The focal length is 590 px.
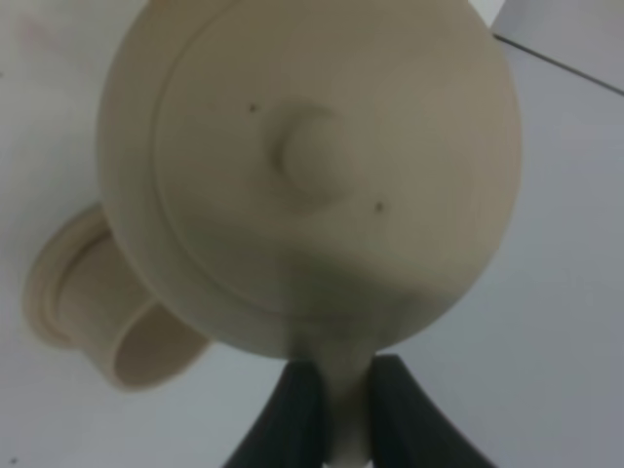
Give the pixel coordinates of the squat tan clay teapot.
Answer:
(312,166)

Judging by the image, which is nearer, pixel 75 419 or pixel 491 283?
pixel 75 419

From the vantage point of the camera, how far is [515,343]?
0.439 metres

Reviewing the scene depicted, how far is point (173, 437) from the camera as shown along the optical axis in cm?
37.5

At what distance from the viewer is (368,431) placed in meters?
0.110

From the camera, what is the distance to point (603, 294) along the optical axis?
0.421m

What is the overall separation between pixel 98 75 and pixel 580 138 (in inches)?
13.03

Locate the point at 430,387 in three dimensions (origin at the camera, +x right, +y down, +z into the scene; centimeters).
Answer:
(9.1, 11.9, 46.6)

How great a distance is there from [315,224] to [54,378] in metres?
0.197

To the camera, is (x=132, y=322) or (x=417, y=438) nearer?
(x=417, y=438)

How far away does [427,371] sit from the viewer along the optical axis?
46.6 centimetres

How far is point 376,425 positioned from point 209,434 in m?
0.337

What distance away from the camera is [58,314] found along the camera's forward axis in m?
0.238

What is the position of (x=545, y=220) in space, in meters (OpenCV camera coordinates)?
(0.165, -0.010, 0.426)

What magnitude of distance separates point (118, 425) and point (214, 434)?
0.356 feet

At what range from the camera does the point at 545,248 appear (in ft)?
1.401

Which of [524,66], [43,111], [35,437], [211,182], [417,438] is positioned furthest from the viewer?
[524,66]

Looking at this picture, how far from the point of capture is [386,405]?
0.315 ft
